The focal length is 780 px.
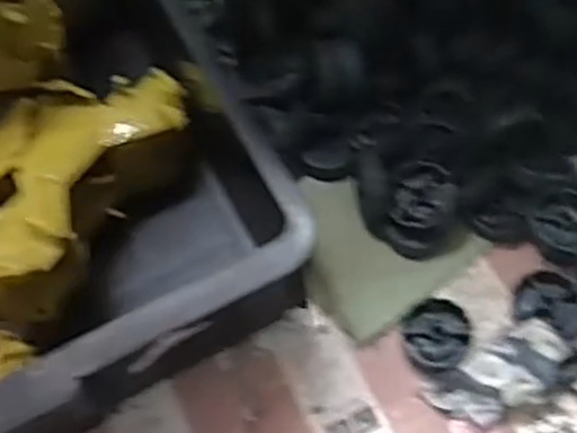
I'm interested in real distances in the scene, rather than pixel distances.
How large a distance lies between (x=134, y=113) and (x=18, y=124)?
6.8 cm

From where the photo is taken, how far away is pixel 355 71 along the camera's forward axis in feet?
1.508

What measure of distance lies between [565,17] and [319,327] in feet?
0.799

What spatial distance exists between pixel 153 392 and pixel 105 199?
115 mm

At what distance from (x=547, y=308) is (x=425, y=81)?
158 mm

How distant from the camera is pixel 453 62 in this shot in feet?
1.597

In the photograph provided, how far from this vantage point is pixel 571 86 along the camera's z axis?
47.4 cm

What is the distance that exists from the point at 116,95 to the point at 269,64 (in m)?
0.094

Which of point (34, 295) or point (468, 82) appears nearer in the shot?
point (34, 295)

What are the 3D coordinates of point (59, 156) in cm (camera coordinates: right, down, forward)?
(-12.2, -3.2, 41.8)

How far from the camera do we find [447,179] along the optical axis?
43.7 cm

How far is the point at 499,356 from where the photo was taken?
40.7cm

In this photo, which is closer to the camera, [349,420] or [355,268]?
[349,420]

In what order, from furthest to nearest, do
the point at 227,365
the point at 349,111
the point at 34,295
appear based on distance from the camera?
the point at 349,111
the point at 227,365
the point at 34,295

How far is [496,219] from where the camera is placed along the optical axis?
44.7 centimetres

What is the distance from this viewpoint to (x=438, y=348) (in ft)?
1.365

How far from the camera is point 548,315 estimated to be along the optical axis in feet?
1.367

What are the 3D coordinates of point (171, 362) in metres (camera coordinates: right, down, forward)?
(-0.064, 0.080, 0.428)

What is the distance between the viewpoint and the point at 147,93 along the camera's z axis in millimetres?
457

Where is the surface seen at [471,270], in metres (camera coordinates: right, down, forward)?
(0.105, 0.031, 0.445)

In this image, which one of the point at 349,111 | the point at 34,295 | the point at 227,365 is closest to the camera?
the point at 34,295

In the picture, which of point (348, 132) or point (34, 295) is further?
point (348, 132)

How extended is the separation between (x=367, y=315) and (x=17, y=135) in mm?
222
